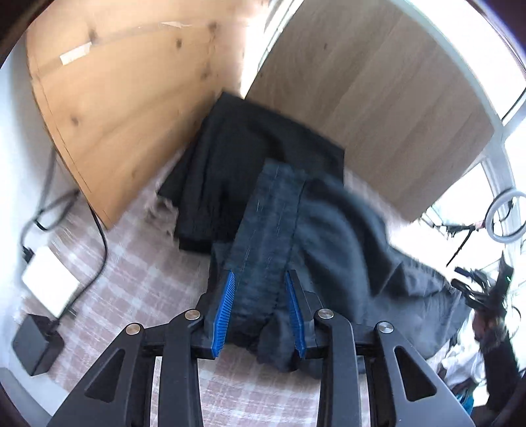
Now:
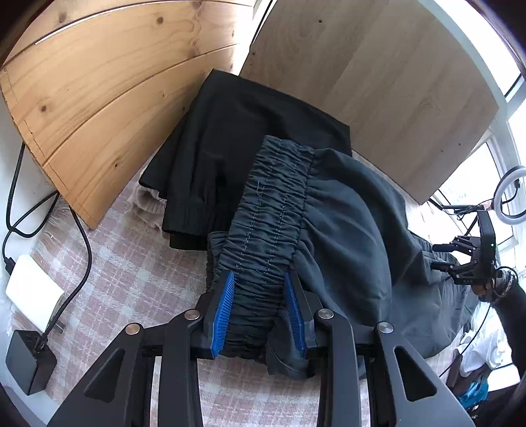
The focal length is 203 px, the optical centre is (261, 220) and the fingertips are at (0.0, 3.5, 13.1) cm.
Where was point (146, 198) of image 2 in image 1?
[160, 207]
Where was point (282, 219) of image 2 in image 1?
[278, 233]
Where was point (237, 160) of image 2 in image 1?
[240, 179]
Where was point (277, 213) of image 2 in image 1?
[273, 228]
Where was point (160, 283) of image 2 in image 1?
[168, 280]
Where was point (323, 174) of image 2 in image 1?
[313, 198]
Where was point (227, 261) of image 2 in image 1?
[229, 268]
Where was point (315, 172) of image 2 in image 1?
[306, 196]
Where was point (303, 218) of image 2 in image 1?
[295, 234]
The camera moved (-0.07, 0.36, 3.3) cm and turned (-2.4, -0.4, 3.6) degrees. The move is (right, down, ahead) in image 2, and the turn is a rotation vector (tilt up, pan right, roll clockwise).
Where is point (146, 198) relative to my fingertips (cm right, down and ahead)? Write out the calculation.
In image 1: (160, 207)
Lens distortion: too large to triangulate
Depth ≈ 17.7 cm
Right of the camera ≈ -11.4 cm
Down from the camera ≈ -2.2 cm
From the fingertips = (right, down, depth) - fingertips = (-11.4, -2.2, 17.7) - (0.0, 3.5, 13.1) = (-11.4, -5.7, 4.6) cm
If I closed now, would that point be between the fingertips? no
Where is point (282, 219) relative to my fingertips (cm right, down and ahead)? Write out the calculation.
In image 1: (278, 233)
Lens distortion: small
Corrected for the turn = (278, 233) rotated by (2.4, 0.4, -3.6) degrees = (280, 223)
Disparity in y = 223 - 219 = 4 px, too small to triangulate
Depth ≈ 12.9 cm
Right of the camera = (x - centre x) × depth / focal length = (282 - 261) × 12.9 / 203 = 1.3 cm
Down from the camera = (y - centre y) × depth / focal length = (219 - 220) × 12.9 / 203 = -0.1 cm
From the fingertips = (right, down, depth) - fingertips = (1.3, -0.1, 12.9) - (0.0, 3.5, 13.1) = (1.3, -3.6, -0.2) cm
If I closed now, would that point be between the fingertips? no
